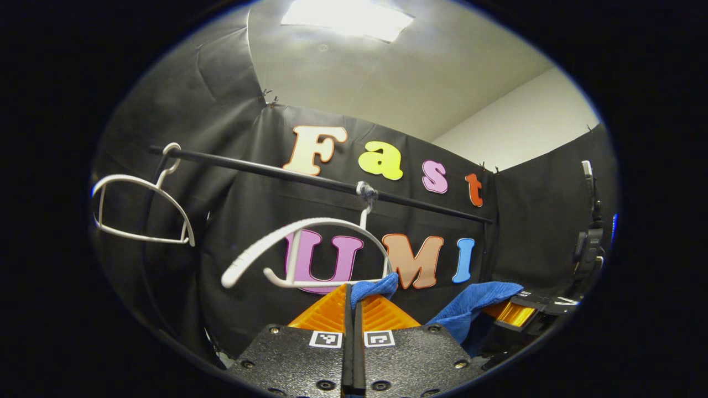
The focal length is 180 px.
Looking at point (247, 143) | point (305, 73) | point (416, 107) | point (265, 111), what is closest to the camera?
point (247, 143)

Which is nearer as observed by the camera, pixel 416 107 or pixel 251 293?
pixel 251 293

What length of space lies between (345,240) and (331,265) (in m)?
0.123

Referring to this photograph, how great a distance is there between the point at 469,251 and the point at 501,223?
0.296 m

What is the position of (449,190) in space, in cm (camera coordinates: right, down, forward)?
(53.6, -6.7, 87.5)

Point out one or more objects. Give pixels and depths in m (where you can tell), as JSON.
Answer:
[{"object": "hanger", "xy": [296, 258]}, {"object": "rail", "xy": [310, 179], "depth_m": 0.262}]

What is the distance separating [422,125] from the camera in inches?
76.72

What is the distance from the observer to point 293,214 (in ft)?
2.131

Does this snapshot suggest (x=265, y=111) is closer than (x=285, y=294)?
No

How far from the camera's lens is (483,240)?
0.773 meters

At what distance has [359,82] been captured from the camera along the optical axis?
1399mm

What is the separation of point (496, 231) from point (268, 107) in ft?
4.988

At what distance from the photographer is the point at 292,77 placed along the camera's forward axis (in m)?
1.302

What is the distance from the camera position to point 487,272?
620 mm

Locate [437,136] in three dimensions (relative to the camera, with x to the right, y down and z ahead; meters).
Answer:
(1.185, -1.033, 2.101)

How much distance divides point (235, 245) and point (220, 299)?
0.894 feet

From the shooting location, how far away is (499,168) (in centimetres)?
98.8

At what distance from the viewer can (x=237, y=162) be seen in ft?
0.709
